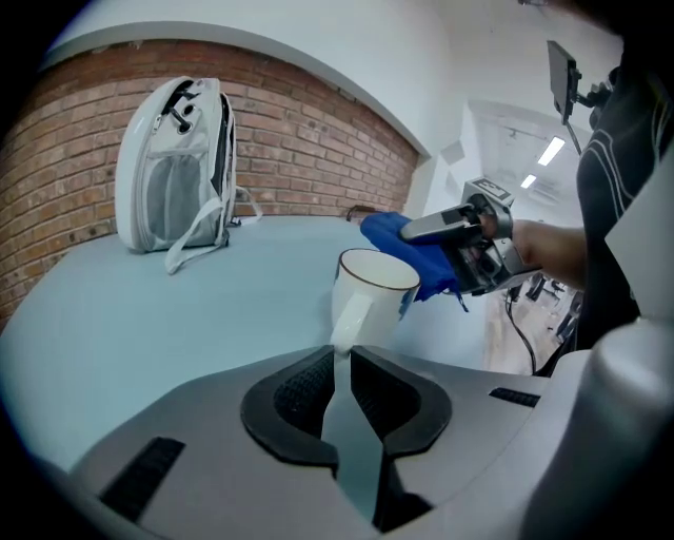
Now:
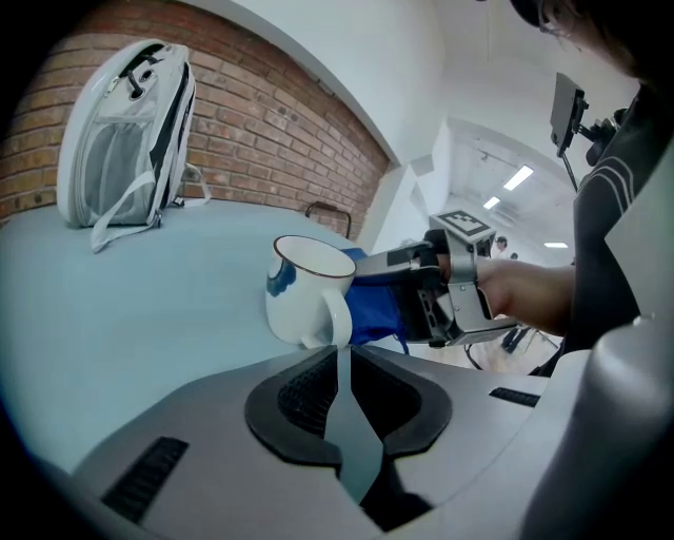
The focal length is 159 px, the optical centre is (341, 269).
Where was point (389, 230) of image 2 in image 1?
hidden
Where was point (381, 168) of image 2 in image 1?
[412, 162]
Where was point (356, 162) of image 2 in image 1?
[387, 161]
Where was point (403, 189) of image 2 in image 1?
[437, 180]
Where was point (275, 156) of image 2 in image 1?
[313, 168]
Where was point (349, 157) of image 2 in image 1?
[380, 158]
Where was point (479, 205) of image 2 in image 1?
[516, 184]
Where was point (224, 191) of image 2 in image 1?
[272, 207]
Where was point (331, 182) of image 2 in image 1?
[366, 185]
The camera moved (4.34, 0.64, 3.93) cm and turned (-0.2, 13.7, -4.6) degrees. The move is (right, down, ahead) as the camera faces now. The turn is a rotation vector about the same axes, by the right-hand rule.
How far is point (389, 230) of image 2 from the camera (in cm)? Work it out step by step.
Same point in image 1: hidden, so can't triangulate
Depth by eye ≈ 166.1 cm
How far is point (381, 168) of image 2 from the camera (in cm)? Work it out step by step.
Same point in image 1: (412, 162)
Lens distortion: too large to triangulate
Depth by eye ≈ 131.4 cm
